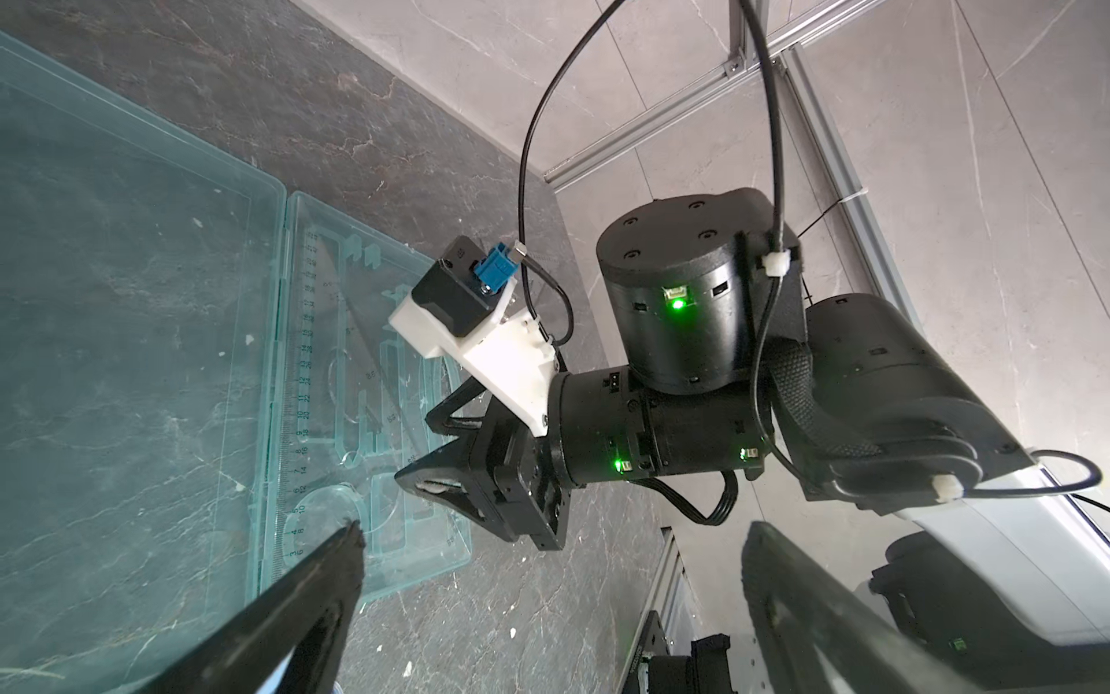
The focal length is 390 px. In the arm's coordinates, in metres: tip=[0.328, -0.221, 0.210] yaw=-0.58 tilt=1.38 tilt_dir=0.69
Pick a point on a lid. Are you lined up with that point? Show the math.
Lid: pixel (120, 269)
Where the gripper would land if lowered straight down: (196, 627)
Error right in the image ≈ -0.106 m
Error up in the image ≈ 0.122 m
Image right, in the arm's axes = (cos(yaw), sin(yaw)) = (cos(-0.58), sin(-0.58)) = (0.836, -0.548)
Image up, in the arm's axes = (-sin(yaw), cos(yaw)) = (0.548, 0.836)
Move = error right * image right + error up * image up = -0.106 * (0.836, -0.548) + 0.122 * (0.548, 0.836) = (-0.022, 0.160) m
New position = tip + move = (0.328, -0.221) + (-0.022, 0.160) = (0.306, -0.061) m
Length of the move = sqrt((-0.022)^2 + 0.160^2) = 0.162 m
Lined up (within 0.02 m)? 0.162 >= 0.02, so no
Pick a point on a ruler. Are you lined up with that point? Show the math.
Ruler: pixel (307, 372)
Where the gripper would land if lowered straight down: (196, 627)
Error right in the image ≈ -0.009 m (as if seen from straight overhead; perspective puts the point's pixel right of the landing spot)
Error up in the image ≈ 0.125 m
Image right, in the arm's axes = (cos(yaw), sin(yaw)) = (cos(-0.58), sin(-0.58)) = (0.836, -0.548)
Image up, in the arm's axes = (-sin(yaw), cos(yaw)) = (0.548, 0.836)
Move = error right * image right + error up * image up = -0.009 * (0.836, -0.548) + 0.125 * (0.548, 0.836) = (0.061, 0.109) m
New position = tip + move = (0.328, -0.221) + (0.061, 0.109) = (0.389, -0.112) m
Length of the move = sqrt(0.061^2 + 0.109^2) = 0.125 m
Lined up (within 0.02 m)? 0.125 >= 0.02, so no
